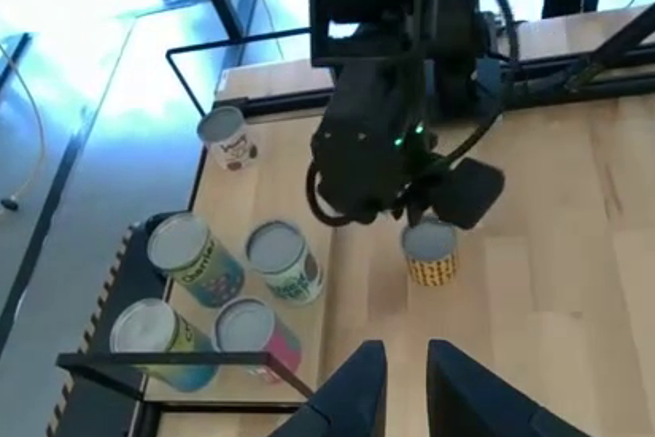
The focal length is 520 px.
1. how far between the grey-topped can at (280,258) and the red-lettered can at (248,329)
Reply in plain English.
From the grey-topped can at (280,258) to the red-lettered can at (248,329) it is 8.0 cm.
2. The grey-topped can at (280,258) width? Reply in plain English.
To grasp the grey-topped can at (280,258), the gripper must open about 5.6 cm.
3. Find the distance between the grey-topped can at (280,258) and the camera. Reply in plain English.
Looking through the camera, the grey-topped can at (280,258) is about 52.1 cm away.
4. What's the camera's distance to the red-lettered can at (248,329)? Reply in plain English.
The estimated depth of the red-lettered can at (248,329) from the camera is 48.8 cm.
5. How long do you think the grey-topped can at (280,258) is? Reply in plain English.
The longest visible dimension of the grey-topped can at (280,258) is 10.0 cm.
